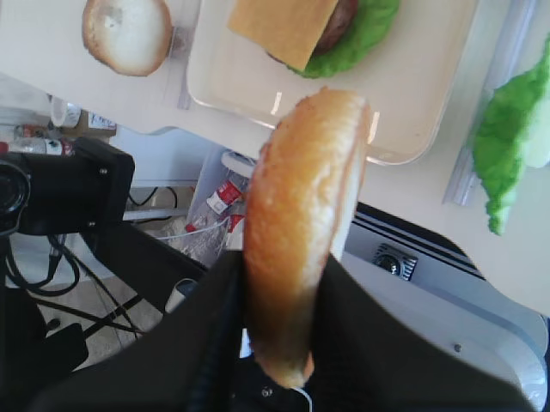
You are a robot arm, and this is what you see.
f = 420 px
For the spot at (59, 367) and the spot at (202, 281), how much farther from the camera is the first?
In this image, the spot at (59, 367) is behind the spot at (202, 281) by roughly 111.2 cm.
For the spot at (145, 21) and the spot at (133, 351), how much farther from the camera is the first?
In this image, the spot at (145, 21) is behind the spot at (133, 351) by roughly 36.4 cm.
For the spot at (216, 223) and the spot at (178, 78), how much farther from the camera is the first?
In this image, the spot at (216, 223) is behind the spot at (178, 78) by roughly 76.1 cm.
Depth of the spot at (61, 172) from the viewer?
Looking through the camera, the spot at (61, 172) is about 49.1 cm away.
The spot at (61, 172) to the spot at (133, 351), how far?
A straight line from the spot at (61, 172) to the spot at (133, 351) would be 48.1 cm long.
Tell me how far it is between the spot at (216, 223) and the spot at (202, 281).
The distance from the spot at (216, 223) to the spot at (202, 281) is 114.6 cm.
